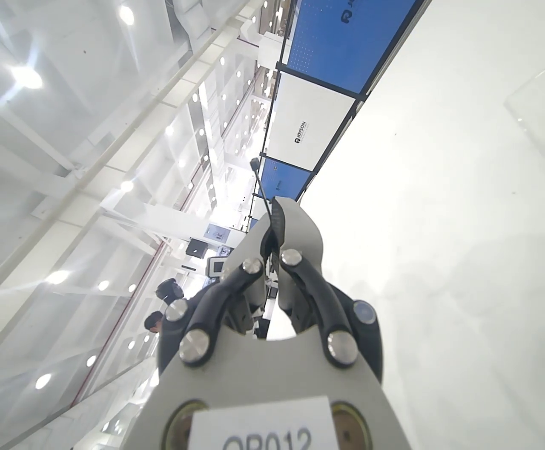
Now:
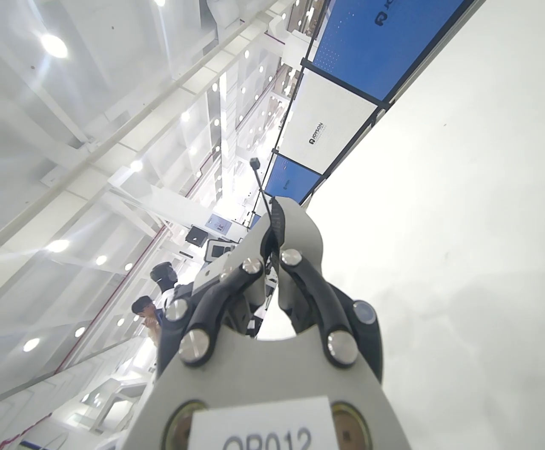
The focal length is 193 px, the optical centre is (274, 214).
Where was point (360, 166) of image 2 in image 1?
[339, 168]
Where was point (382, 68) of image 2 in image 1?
[354, 62]
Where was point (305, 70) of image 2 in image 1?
[281, 72]
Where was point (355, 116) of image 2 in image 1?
[335, 111]
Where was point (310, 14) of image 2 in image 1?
[279, 14]
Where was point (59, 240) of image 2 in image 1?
[59, 271]
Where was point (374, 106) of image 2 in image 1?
[353, 100]
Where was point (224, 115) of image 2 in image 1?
[208, 124]
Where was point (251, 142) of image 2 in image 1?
[238, 147]
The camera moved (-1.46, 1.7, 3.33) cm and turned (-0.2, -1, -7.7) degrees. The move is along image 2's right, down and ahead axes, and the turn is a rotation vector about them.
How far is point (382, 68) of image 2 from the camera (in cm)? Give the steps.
Match in image 1: (354, 62)
Lens distortion: small
Without the rotation = (354, 62) rotated by (0.2, 1, 7.7) degrees = (378, 72)
Parallax in x = 378 - 382 = -4 px, too small to triangulate
Depth ~ 196.1 cm
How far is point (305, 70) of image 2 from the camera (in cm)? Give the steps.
Match in image 1: (281, 72)
Lens distortion: small
Without the rotation = (281, 72) rotated by (0.2, 1, 7.7) degrees = (303, 73)
Parallax in y = 73 - 70 = 3 px, too small to triangulate
Depth ~ 217.7 cm
